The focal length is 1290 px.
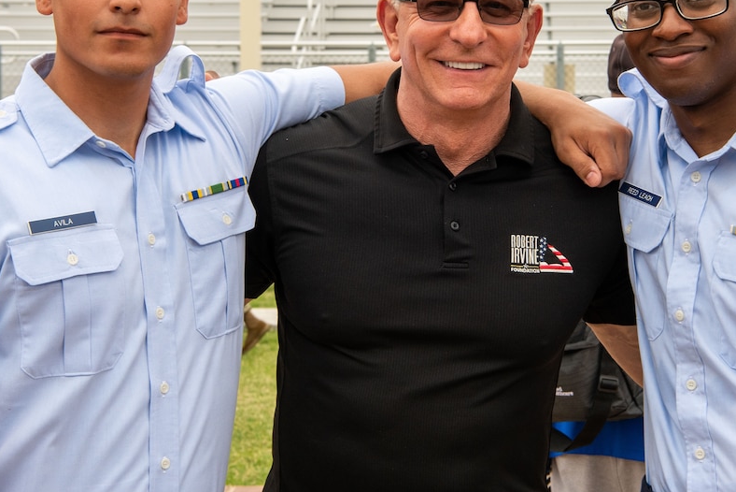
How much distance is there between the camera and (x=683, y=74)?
2.42 m

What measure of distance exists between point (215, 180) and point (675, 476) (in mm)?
1045

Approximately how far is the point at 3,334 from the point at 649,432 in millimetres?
1255

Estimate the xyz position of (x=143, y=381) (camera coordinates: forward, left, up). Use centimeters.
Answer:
(228, 39, -24)

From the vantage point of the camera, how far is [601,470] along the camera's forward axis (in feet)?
12.1

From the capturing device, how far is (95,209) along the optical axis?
228 centimetres

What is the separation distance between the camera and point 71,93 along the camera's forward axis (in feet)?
7.71

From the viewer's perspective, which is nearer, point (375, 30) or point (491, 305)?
point (491, 305)

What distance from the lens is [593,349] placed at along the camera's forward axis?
141 inches

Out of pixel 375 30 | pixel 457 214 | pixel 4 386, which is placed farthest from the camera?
pixel 375 30

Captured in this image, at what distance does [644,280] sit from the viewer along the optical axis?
2573mm

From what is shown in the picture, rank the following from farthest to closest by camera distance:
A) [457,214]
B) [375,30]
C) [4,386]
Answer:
[375,30], [457,214], [4,386]

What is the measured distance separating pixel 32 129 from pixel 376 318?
2.42ft

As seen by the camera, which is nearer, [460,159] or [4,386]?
[4,386]

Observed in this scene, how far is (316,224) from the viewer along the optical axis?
2621mm

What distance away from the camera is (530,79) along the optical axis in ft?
59.2

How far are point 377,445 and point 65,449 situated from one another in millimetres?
602

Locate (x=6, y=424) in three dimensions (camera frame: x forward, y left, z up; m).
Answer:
(2.23, 0.62, -0.30)

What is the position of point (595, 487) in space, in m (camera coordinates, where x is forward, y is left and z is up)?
(3.71, -0.66, -0.70)

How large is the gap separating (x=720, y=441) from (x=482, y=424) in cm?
45

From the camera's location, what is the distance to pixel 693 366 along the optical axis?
7.97ft

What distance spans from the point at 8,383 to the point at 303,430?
2.04ft
